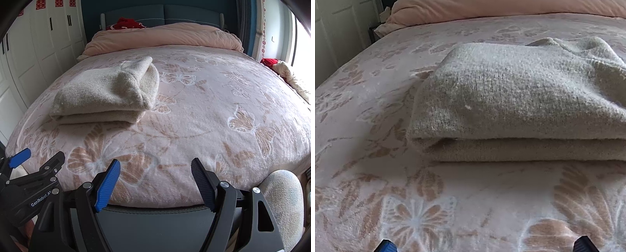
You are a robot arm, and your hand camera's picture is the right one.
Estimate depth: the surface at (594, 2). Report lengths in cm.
approximately 90.6 centimeters
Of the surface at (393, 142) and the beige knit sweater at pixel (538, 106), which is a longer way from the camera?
the surface at (393, 142)
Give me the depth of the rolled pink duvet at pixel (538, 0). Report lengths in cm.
approximately 90.0 centimeters
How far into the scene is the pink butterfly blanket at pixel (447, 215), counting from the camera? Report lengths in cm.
approximately 16.0 centimeters
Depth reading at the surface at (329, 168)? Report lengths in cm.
approximately 23.0 centimeters
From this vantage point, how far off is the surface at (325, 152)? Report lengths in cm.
approximately 25.9 centimeters
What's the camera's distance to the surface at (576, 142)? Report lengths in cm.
approximately 17.3 centimeters
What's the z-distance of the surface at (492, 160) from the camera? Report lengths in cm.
approximately 19.5 centimeters
